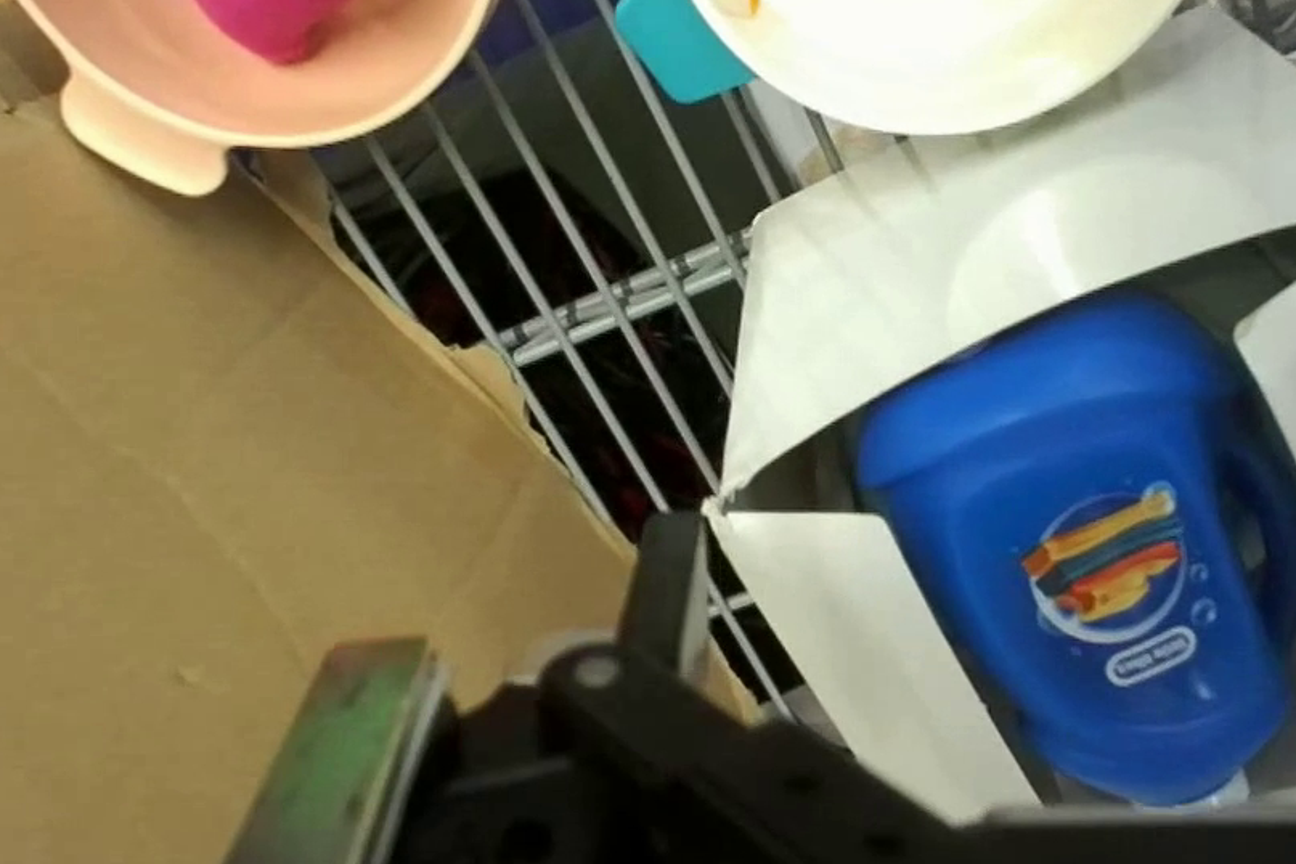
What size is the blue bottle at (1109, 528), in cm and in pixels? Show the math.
Actual size ~ 9.5 cm
Endpoints: (994, 339), (1249, 757)
Size in pixels = sqrt((1249 - 994)**2 + (757 - 339)**2) = 490 px
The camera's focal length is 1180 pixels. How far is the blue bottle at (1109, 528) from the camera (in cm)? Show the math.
Distance = focal length * actual size / size in pixels = 1180 * 9.5 / 490 = 22.9 cm
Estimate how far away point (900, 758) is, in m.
0.251
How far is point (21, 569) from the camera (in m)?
0.231
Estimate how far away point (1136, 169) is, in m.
0.244
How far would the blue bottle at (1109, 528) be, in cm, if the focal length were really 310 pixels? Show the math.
Distance = focal length * actual size / size in pixels = 310 * 9.5 / 490 = 6.0 cm
